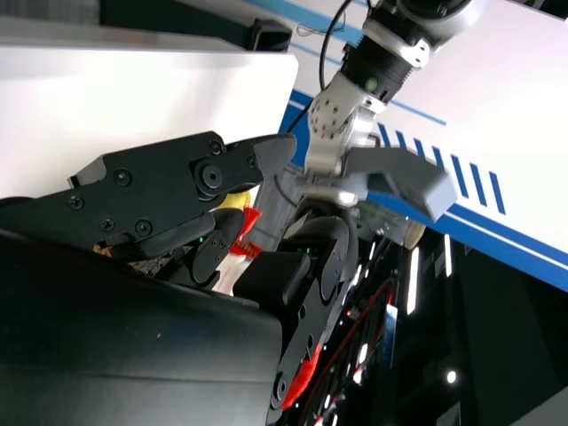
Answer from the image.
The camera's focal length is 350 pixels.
### Seen from the camera, which is farther off, the point at (516, 129) or the point at (474, 331)?
the point at (474, 331)

### Which is closest to the camera between the point at (519, 342) and the point at (475, 114)?
the point at (475, 114)

### How much distance separates the camera from the point at (542, 311)?
7.9 ft

### Under 4 ft from the camera, the point at (455, 392)? Yes or no?
no

